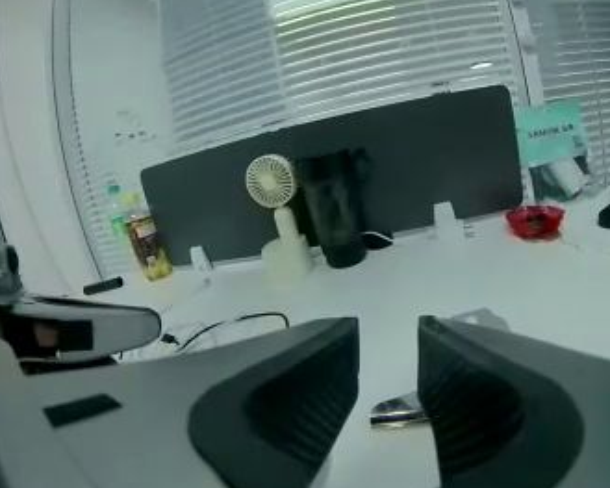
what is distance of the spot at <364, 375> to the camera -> approximately 26 centimetres
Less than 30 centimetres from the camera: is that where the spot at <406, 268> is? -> no
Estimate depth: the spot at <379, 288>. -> approximately 39 centimetres
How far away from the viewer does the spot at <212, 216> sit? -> approximately 61 centimetres
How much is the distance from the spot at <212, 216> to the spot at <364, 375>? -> approximately 47 centimetres
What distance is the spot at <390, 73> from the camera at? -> approximately 45 centimetres
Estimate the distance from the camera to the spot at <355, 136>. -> approximately 46 centimetres
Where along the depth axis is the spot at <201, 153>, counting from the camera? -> approximately 57 centimetres
